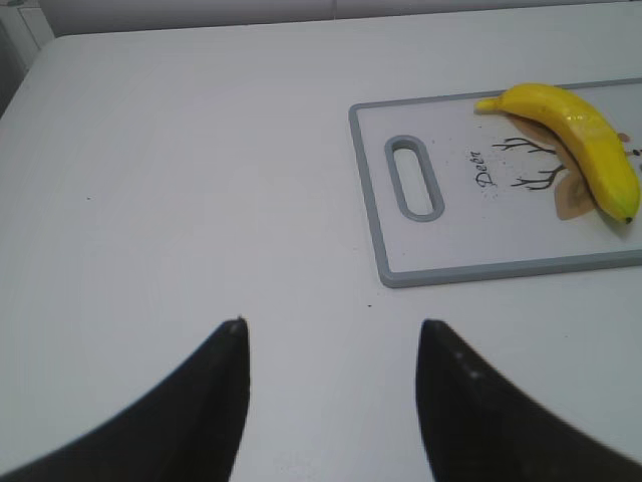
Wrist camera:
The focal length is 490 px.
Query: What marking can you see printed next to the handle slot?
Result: Dark branches and some lettering
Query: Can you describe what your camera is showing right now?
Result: A yellow banana lies on a grey-rimmed cutting board on a white table, with two dark gripper fingers at the bottom of the view.
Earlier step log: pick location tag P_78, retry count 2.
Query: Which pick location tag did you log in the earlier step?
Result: P_78
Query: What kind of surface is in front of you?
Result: A plain white tabletop
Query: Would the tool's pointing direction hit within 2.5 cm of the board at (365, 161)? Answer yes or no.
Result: No.
